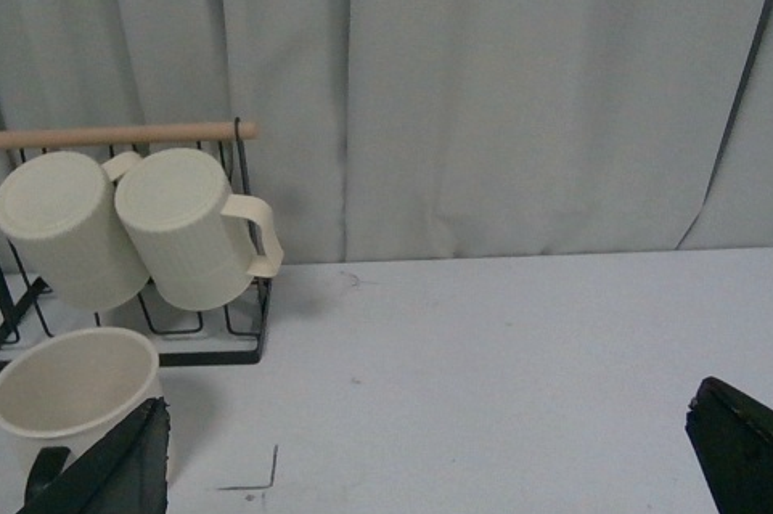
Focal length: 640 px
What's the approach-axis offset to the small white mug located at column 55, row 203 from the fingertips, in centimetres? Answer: About 29.8 cm
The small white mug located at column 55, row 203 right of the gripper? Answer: No
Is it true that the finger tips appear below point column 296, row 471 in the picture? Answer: No
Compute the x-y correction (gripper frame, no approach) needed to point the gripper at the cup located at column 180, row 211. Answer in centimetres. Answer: 11.8 cm left / 10.9 cm down
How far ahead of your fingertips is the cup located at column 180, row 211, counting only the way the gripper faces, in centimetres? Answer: About 29.3 cm
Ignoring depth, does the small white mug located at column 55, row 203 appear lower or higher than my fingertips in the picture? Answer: Higher
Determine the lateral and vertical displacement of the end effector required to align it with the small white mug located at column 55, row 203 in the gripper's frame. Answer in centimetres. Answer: 20.0 cm left / 10.6 cm down
